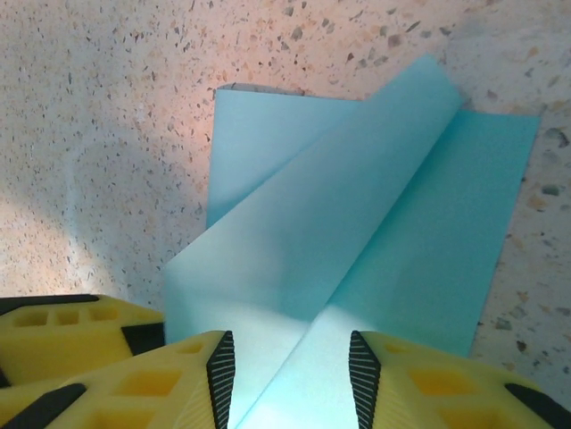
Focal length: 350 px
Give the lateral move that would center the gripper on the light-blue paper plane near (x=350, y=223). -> 1.6 centimeters right
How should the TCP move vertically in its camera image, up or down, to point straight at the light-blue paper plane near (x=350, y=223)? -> up
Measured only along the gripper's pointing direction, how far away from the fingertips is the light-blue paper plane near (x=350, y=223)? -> 1.7 centimeters
